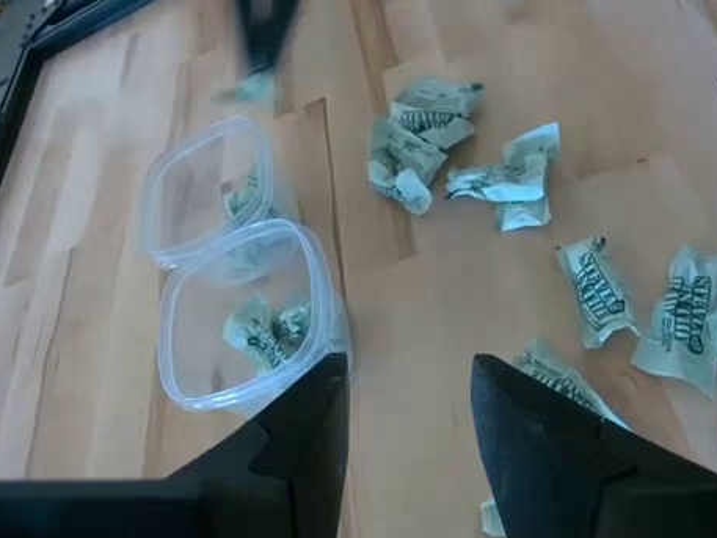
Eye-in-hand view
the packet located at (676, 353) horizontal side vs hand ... right
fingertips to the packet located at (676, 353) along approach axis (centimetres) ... 7.9
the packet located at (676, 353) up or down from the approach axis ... down
